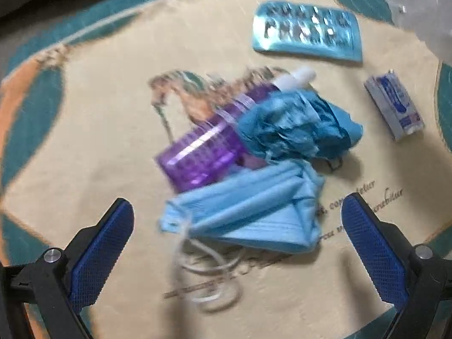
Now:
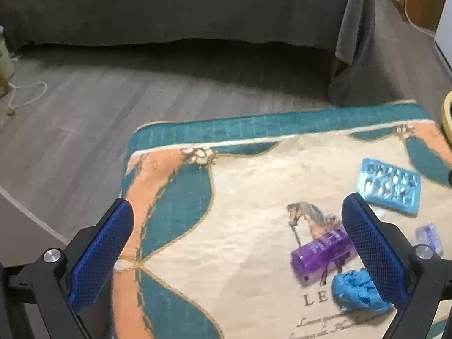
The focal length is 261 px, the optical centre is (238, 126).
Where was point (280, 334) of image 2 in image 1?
[159, 283]
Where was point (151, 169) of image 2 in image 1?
[10, 91]
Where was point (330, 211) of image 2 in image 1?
[214, 75]
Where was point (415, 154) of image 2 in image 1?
out of view
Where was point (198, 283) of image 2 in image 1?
[50, 214]
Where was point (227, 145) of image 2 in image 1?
[82, 35]
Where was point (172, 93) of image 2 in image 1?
hidden
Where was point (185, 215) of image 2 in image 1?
[37, 130]
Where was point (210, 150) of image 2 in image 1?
[63, 46]
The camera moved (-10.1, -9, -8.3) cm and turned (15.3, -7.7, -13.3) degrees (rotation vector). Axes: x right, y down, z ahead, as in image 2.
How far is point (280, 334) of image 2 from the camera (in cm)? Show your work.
Match in image 1: (159, 283)
Lens distortion: too large to triangulate
Estimated depth ~ 19.8 cm
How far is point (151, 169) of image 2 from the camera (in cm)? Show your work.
Match in image 1: (10, 91)
Lens distortion: too large to triangulate
Estimated depth ~ 33.4 cm
